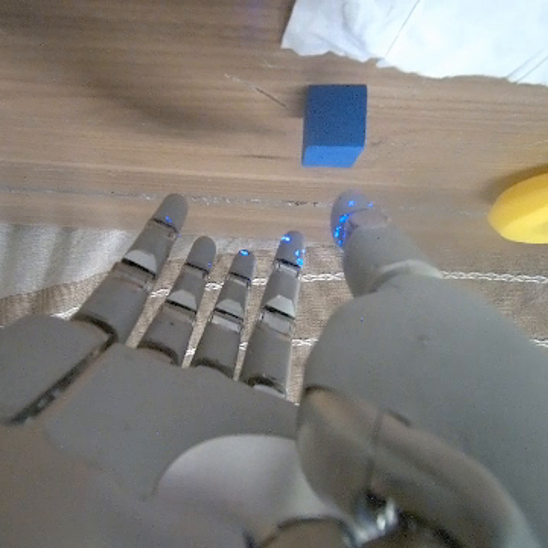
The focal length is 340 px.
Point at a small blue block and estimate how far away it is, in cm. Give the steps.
Pixel: (335, 113)
Edges: (305, 126), (366, 126)
Size in the image = 366 - 305 = 61 px
True size ~ 2.6 cm
Depth = focal length * true size / size in the image = 340 * 2.6 / 61 = 14.5 cm
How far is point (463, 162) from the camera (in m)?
0.222
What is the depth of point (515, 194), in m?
0.246
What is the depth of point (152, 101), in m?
0.172
